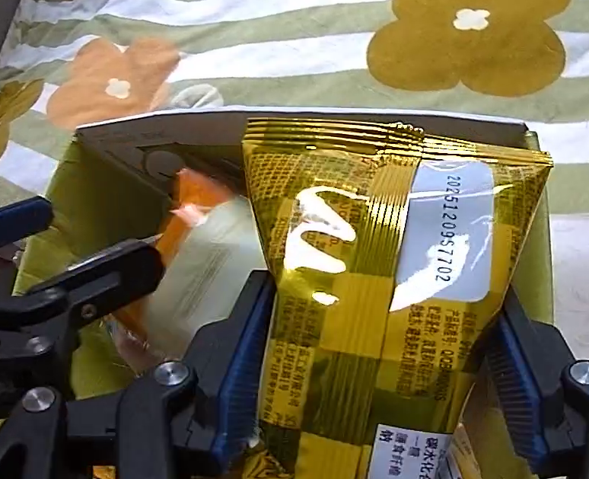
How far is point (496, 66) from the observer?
0.490 m

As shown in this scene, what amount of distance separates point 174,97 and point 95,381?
0.494 meters

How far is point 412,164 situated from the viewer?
110mm

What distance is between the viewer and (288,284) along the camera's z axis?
108 millimetres

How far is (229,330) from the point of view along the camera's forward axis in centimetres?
9.8

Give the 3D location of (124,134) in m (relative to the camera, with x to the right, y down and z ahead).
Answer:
(-0.116, -0.066, 0.294)

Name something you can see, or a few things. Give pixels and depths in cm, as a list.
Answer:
- gold foil snack bag (396, 299): 9.8 cm
- flowered bed quilt (472, 25): 51.9 cm

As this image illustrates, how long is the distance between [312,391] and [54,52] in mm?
971

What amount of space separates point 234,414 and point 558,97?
51.7 cm

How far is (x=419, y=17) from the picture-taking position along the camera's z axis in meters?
0.557

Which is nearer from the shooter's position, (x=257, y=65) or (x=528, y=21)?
(x=528, y=21)

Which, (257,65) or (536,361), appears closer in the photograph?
(536,361)

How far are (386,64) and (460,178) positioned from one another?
0.501m

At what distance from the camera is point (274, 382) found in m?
0.103

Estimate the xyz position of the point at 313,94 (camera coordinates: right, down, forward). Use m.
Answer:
(0.022, -0.188, 0.588)

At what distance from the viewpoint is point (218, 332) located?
0.323 feet

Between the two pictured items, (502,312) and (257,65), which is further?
(257,65)

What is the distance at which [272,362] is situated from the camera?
0.105m
